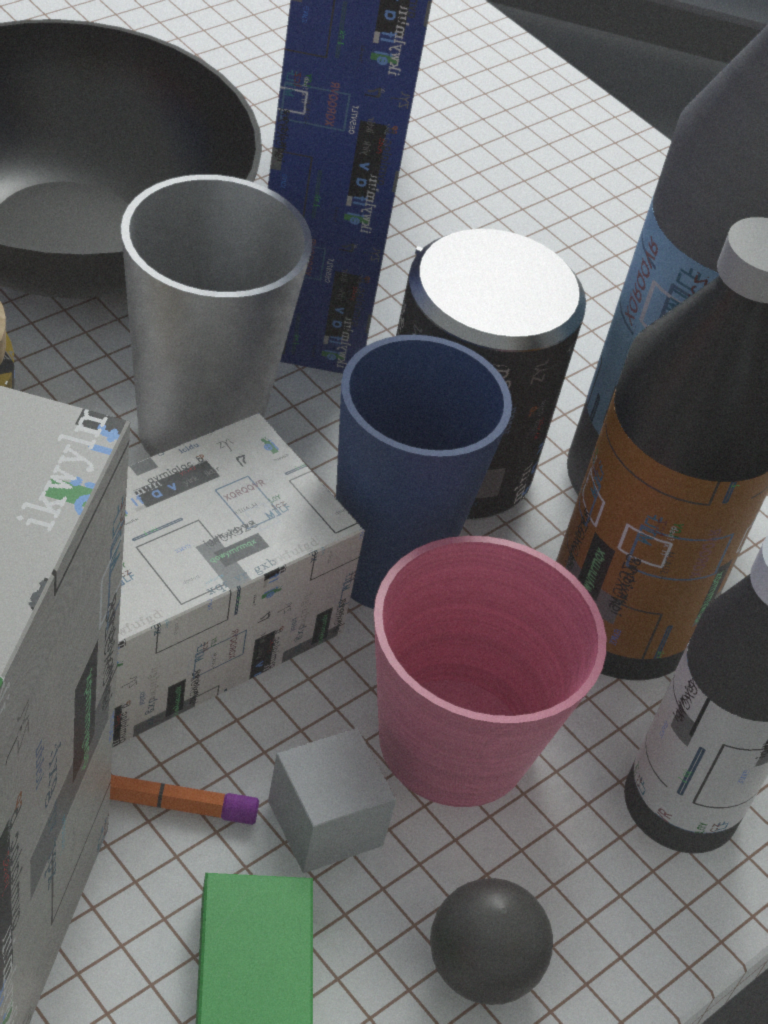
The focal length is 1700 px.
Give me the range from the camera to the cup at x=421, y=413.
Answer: around 69 cm
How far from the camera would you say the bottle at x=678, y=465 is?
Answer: around 61 cm
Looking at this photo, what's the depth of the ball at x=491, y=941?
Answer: around 57 cm
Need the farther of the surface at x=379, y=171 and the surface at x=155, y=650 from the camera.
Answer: the surface at x=379, y=171
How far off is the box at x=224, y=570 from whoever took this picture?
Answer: around 63 cm
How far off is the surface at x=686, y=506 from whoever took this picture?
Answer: around 63 cm
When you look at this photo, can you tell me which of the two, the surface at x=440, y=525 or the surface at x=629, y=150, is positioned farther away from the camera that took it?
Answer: the surface at x=629, y=150
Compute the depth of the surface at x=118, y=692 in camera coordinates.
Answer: around 62 cm
